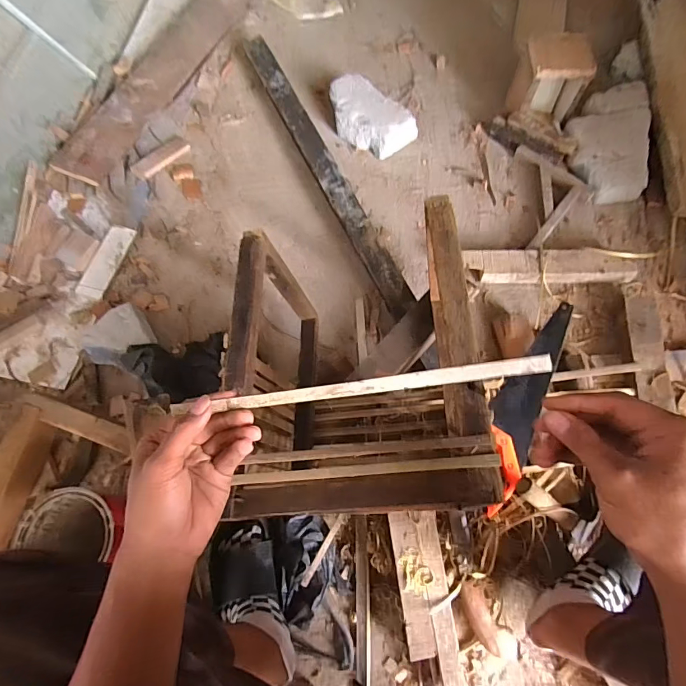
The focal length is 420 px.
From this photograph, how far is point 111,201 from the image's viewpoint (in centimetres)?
100.7

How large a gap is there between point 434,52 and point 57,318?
111.7 centimetres

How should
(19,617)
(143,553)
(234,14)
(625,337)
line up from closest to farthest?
(143,553)
(19,617)
(625,337)
(234,14)

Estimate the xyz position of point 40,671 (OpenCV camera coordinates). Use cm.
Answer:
(-25.9, 28.3, 33.8)

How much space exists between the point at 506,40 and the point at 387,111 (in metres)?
0.459

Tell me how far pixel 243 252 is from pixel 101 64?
3.080ft

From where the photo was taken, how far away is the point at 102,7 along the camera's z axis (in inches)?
46.30

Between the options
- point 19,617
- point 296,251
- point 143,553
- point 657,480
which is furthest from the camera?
point 296,251

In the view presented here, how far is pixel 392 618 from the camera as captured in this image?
2.192ft

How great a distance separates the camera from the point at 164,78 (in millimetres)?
1123

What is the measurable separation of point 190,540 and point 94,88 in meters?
1.224

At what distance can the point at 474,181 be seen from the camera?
3.319 feet

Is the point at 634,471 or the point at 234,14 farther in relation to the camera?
the point at 234,14

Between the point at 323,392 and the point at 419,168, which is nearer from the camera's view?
the point at 323,392

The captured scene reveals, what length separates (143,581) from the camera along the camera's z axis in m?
0.291

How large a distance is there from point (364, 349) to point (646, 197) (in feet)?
2.383

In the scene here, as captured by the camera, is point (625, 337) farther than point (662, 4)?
No

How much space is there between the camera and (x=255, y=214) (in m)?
1.006

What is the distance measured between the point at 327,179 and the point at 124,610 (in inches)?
34.83

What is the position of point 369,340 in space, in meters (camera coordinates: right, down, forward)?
(0.055, 0.004, 0.872)

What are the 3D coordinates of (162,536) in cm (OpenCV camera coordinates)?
(-13.1, 14.3, 29.5)

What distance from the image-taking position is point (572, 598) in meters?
0.565

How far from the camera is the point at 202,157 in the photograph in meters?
1.067
